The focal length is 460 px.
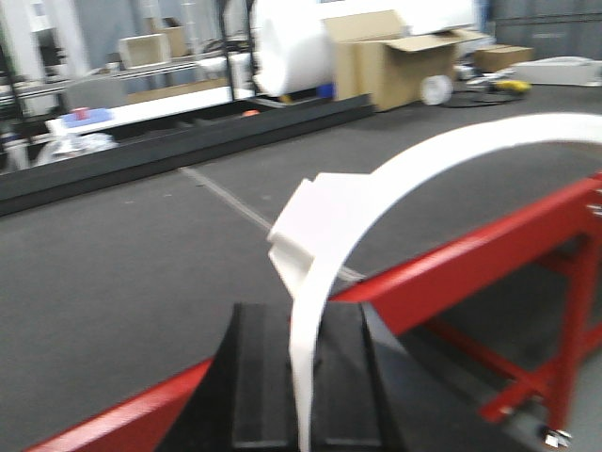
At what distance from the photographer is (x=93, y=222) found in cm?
111.7

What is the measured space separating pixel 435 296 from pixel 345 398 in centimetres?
67.7

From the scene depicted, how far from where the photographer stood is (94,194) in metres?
1.317

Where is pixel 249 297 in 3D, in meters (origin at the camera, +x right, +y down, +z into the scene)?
(-0.074, 0.132, 0.720)

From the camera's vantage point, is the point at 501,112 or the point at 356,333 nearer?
the point at 356,333

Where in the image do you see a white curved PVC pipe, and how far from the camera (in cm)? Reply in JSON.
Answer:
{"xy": [451, 151], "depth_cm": 12.4}

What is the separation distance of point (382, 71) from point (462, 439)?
5.865 ft

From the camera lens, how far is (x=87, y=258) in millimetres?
936

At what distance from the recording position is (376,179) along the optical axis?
0.116 m

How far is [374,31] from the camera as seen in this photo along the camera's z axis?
76.95 inches

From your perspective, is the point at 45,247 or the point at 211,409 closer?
the point at 211,409

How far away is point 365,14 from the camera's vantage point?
184.7 centimetres

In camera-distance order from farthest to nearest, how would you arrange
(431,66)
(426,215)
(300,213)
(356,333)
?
(431,66)
(426,215)
(300,213)
(356,333)

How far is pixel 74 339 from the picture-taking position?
68.7 centimetres

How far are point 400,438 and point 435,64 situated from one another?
1.986 metres

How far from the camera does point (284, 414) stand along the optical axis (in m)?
0.080

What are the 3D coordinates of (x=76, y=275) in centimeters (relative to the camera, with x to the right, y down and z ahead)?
(-40.8, 12.0, 87.8)

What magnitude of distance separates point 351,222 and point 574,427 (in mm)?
1547
